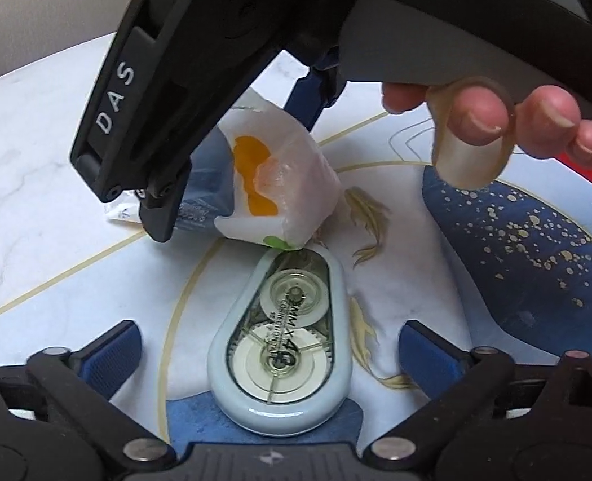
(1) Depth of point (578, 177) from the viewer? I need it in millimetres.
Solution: The camera is separated from point (578, 177) by 244 mm.
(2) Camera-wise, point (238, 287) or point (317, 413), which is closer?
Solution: Of point (317, 413) and point (238, 287), the one nearer the lens is point (317, 413).
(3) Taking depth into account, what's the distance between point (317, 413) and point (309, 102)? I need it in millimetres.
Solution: distance from point (317, 413) to point (309, 102) is roughly 141 mm
